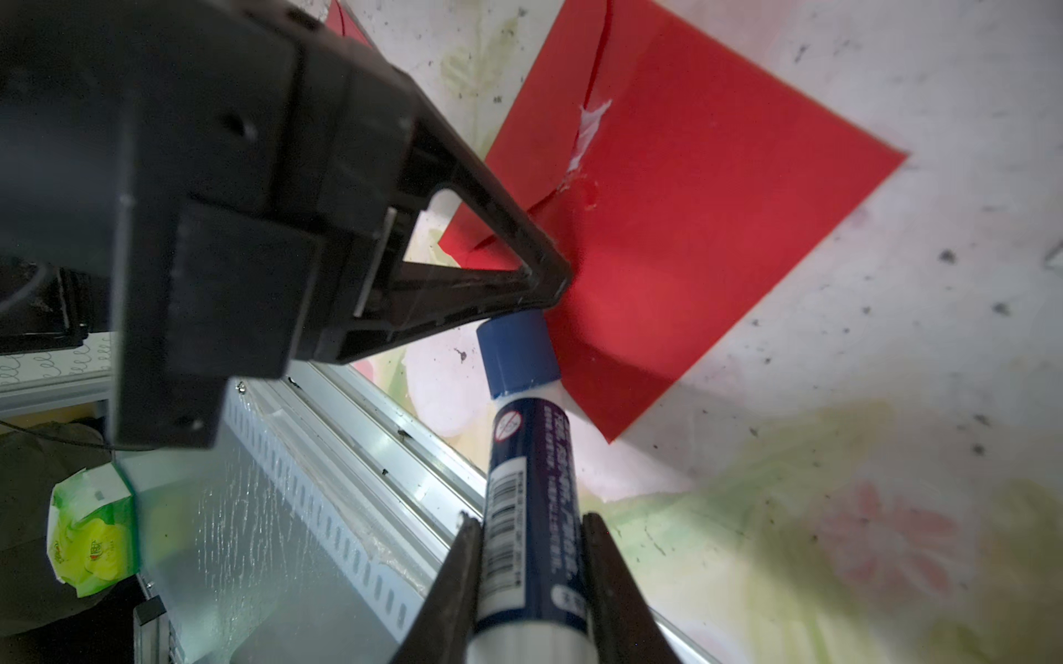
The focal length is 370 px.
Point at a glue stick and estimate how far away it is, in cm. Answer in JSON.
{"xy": [533, 577], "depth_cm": 7.1}
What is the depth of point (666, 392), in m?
0.125
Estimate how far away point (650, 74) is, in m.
0.116
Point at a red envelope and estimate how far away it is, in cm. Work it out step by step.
Position in the image: (684, 197)
Opposite edges: (533, 67), (758, 299)
Size in the image = sqrt((758 - 533)**2 + (299 - 67)**2) = 323 px
Real size ~ 10.8 cm
Distance = focal length * real size / size in the image = 370 * 10.8 / 323 = 12.4 cm
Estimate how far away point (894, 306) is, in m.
0.092
